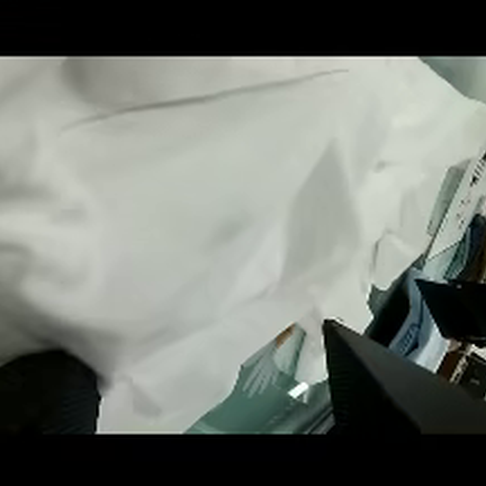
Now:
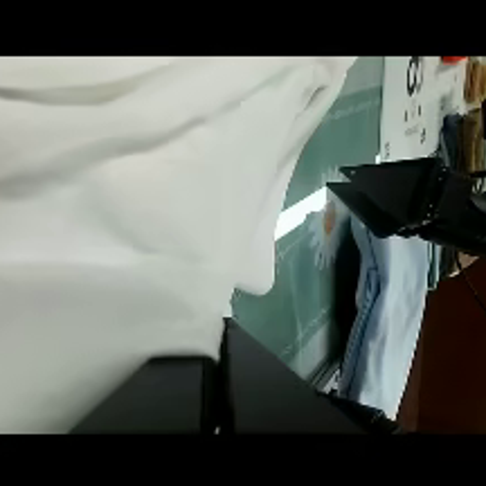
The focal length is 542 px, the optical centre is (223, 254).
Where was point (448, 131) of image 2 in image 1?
[476, 228]
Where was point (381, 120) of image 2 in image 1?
[452, 197]
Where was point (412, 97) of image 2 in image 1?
[470, 189]
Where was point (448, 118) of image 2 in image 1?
[479, 216]
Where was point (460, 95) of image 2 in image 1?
out of view
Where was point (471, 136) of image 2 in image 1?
out of view
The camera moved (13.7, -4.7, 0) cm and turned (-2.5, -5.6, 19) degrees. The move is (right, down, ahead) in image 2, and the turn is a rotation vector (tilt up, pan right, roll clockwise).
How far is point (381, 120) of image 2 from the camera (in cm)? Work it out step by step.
Same point in image 1: (452, 197)
Lens distortion: small
Without the rotation = (452, 197) rotated by (2.5, 5.6, -19) degrees = (481, 86)
Shift in x = 481 - 381 = 100 px
Pixels from centre = 481 - 223 = 258 px
Depth = (focal length × move right - pixels from centre × move ahead) / shift = (542 × 13.7 - 258 × 0) / 100 = (7425.4 - 0) / 100 = 7425.4 / 100 = 74.3 cm
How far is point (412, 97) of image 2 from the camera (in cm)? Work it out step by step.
Same point in image 1: (470, 189)
Lens distortion: small
Without the rotation = (470, 189) rotated by (2.5, 5.6, -19) degrees = (497, 71)
Shift in x = 497 - 412 = 85 px
Pixels from centre = 497 - 223 = 274 px
Depth = (focal length × move right - pixels from centre × move ahead) / shift = (542 × 13.7 - 274 × 0) / 85 = (7425.4 - 0) / 85 = 7425.4 / 85 = 87.4 cm
